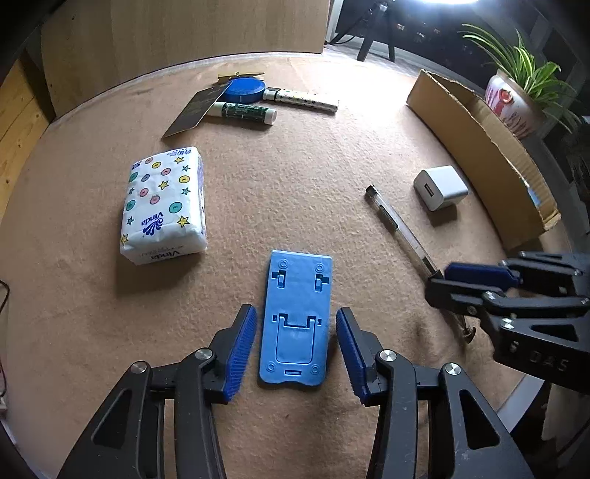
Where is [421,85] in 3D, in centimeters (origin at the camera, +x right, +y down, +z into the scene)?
(17.1, -22.8, 21.5)

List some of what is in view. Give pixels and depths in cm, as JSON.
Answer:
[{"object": "blue lid", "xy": [243, 90], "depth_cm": 19.6}, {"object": "blue phone stand", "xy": [297, 317], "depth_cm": 12.3}, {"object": "tissue pack", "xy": [164, 203], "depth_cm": 11.5}]

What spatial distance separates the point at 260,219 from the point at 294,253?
0.117ft

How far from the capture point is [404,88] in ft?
0.956

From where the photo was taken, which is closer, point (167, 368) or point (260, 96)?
point (167, 368)

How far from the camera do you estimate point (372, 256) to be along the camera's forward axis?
5.99 inches

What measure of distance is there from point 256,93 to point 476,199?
0.907ft

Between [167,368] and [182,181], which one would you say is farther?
[182,181]

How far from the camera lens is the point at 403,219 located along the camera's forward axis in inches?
6.65

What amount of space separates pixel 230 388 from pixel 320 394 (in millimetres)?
67

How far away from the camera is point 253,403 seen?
10.7cm

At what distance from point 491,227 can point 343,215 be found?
19.1 centimetres

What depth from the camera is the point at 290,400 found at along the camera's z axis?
11.0 centimetres

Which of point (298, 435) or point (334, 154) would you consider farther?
point (334, 154)

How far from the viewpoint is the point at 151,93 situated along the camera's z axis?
0.208 metres

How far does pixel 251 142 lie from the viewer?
7.09 inches

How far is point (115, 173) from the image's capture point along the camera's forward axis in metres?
0.153

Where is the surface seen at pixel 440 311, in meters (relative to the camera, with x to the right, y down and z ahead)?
(0.108, 0.045, 0.142)
